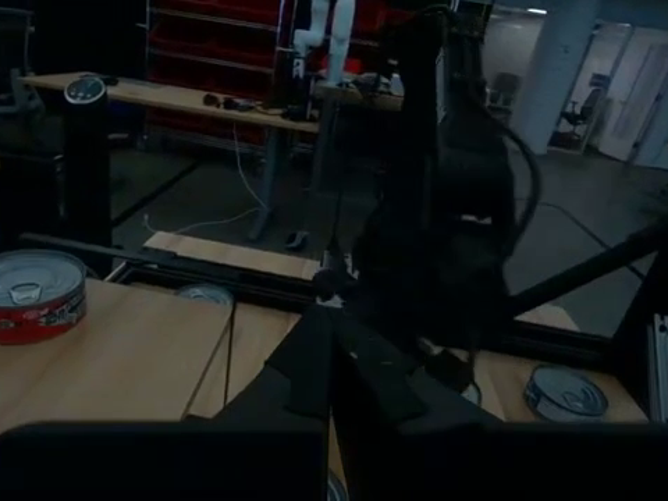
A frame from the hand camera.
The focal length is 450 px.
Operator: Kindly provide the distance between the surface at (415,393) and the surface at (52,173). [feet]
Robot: Approximately 8 feet
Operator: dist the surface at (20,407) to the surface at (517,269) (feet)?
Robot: Approximately 11 feet
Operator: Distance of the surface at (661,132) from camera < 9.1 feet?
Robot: No
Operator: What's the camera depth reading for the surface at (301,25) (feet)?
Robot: Approximately 10 feet
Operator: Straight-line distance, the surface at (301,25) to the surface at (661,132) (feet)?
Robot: Approximately 15 feet
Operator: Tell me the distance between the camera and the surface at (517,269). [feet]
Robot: Approximately 10 feet
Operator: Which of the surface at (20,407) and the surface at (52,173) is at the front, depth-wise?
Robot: The surface at (20,407)
